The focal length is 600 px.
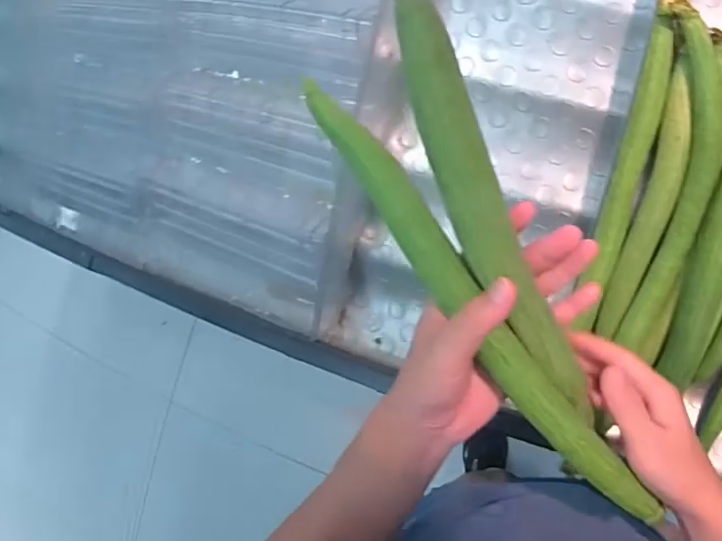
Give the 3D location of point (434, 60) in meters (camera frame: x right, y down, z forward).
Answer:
(0.038, -0.119, 0.326)

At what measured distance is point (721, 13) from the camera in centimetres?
45.7

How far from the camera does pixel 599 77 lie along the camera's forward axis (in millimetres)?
536

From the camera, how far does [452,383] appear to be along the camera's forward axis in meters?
0.363

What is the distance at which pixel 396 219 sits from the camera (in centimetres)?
37.5

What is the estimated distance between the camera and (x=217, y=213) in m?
0.743

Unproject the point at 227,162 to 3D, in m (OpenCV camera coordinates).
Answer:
(-0.168, -0.132, 0.722)

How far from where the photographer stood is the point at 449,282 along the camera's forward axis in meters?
0.364

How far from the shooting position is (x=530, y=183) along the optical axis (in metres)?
0.595

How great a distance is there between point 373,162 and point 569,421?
21.0 centimetres

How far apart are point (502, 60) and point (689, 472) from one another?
42.7 cm

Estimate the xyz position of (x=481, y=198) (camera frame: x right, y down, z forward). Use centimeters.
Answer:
(6.7, -4.1, 33.3)

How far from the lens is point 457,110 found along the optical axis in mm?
327

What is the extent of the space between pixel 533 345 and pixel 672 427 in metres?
0.119

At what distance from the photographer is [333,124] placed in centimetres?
40.0
